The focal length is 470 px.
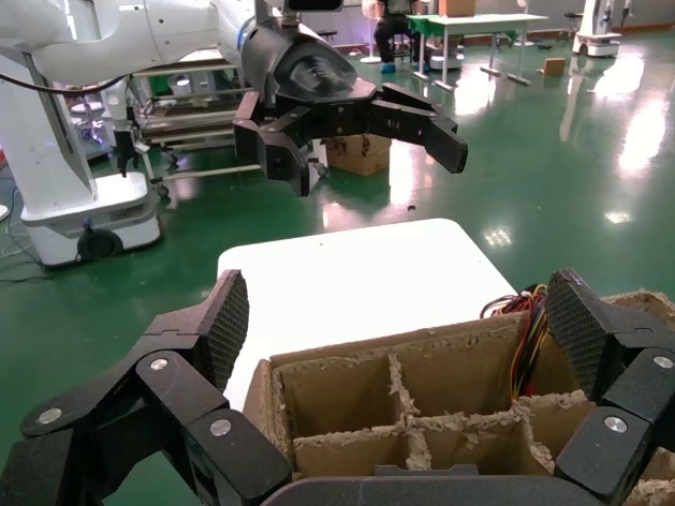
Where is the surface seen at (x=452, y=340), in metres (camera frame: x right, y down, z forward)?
(0.110, 0.084, 0.441)

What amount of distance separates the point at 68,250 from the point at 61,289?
7.73 inches

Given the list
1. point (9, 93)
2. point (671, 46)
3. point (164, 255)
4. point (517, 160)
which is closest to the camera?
point (9, 93)

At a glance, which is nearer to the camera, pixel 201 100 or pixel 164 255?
pixel 164 255

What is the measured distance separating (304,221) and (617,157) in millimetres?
2231

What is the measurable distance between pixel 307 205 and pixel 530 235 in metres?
1.274

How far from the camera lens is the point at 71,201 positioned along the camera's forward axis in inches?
88.65

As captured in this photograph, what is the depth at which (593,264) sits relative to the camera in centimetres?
215.0

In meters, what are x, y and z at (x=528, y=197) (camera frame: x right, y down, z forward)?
(1.138, -0.329, 2.723)

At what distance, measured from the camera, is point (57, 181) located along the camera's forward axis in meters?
2.186

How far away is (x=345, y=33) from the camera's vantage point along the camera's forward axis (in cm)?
751.9

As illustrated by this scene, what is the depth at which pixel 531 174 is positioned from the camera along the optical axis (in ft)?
9.773

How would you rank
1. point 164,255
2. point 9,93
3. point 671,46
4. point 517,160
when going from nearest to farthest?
point 9,93 < point 164,255 < point 517,160 < point 671,46

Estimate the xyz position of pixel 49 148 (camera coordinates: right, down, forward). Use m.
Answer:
(-1.251, -0.456, 2.106)

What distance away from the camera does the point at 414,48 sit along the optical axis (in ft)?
20.364

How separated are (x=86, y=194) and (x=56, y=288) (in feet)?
1.546

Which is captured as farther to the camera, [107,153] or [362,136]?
[107,153]

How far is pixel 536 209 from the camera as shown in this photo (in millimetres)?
2605

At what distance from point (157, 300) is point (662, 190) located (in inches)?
113.46

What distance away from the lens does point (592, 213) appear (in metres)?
2.518

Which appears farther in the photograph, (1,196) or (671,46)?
(671,46)

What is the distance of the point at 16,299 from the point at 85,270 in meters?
0.307

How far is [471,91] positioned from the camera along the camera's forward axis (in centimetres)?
474.7
